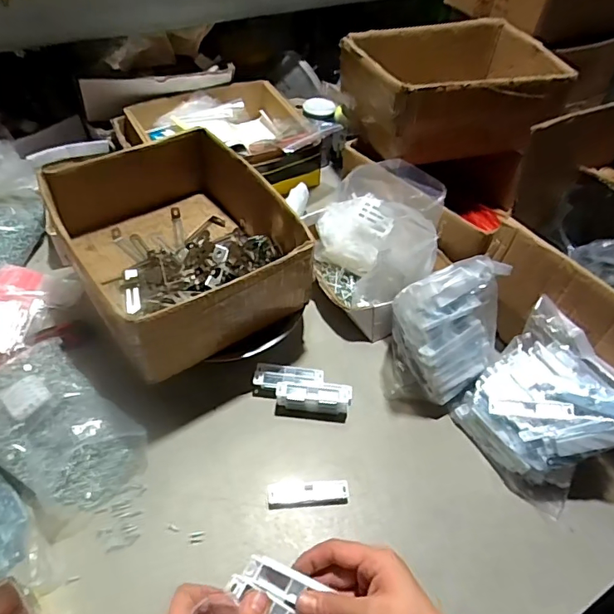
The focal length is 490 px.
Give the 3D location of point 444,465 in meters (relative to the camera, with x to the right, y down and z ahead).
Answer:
(0.173, 0.200, 0.614)

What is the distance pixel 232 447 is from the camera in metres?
0.603

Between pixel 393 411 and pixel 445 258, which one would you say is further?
pixel 445 258

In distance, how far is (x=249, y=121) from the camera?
100.5 centimetres

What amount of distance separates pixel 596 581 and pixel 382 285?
1.454ft

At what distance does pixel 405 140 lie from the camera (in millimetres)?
764

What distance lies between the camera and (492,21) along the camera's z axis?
2.886 feet

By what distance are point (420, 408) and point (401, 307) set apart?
5.78 inches

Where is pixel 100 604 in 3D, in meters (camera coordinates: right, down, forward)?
(-0.213, 0.308, 0.503)

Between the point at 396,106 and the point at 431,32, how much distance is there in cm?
21.4

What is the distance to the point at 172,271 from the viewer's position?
26.44 inches

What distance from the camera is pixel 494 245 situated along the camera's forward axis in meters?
0.670

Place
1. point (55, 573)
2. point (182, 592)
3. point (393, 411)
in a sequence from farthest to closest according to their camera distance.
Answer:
1. point (393, 411)
2. point (55, 573)
3. point (182, 592)

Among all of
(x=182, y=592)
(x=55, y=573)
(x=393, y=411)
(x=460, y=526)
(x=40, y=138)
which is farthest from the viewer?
(x=40, y=138)

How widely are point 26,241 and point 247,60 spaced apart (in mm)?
600

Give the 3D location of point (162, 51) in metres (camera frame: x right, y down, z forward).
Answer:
(-0.266, -0.469, 0.894)

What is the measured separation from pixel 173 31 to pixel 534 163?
66.7 centimetres

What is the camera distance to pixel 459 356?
0.626 m

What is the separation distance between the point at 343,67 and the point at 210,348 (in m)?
0.546

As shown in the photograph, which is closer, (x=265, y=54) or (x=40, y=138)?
(x=40, y=138)

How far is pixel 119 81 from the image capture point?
34.30 inches

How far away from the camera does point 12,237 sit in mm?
764

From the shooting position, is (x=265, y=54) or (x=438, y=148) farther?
(x=265, y=54)
